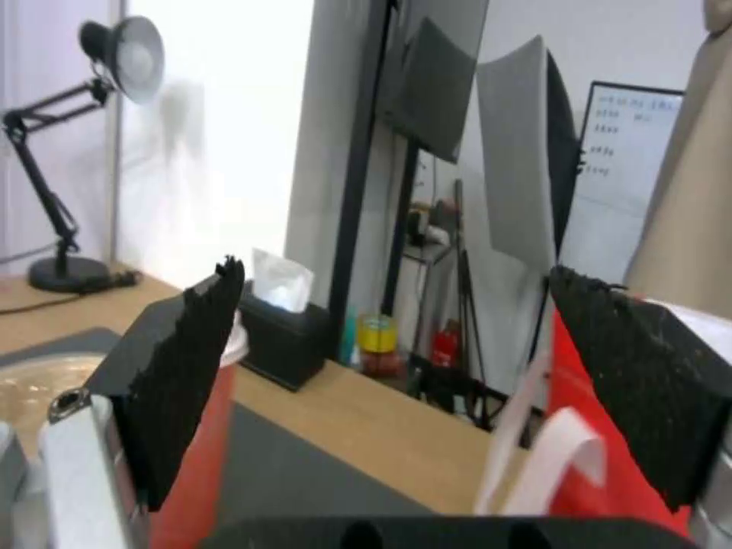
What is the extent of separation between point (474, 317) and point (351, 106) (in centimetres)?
205.9

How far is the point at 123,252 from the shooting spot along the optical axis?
3.363 ft

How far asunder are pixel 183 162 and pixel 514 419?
0.885 meters

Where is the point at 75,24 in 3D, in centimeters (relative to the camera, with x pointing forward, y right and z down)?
(94.7, -75.5, -47.7)

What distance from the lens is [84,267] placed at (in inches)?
33.47

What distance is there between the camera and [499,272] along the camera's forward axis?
2.692m

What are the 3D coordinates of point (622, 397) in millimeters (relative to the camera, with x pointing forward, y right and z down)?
(93, 64, 24)

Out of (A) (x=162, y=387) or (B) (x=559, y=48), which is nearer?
(A) (x=162, y=387)

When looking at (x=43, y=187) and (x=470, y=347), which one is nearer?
(x=43, y=187)

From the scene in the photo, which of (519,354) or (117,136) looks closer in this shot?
(117,136)

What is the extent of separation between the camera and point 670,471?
0.079 m

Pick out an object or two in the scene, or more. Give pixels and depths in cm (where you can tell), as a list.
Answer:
- black tissue box (287, 343): 66.7 cm
- takeout bag (609, 480)
- red cup (202, 464): 34.3 cm

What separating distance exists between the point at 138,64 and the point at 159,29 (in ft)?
0.699

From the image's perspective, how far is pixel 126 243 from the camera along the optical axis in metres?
1.016

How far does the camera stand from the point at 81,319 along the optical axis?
28.37 inches

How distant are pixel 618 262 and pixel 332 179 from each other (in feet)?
6.849

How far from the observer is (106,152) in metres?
0.959

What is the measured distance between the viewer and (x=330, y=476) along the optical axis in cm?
53.5
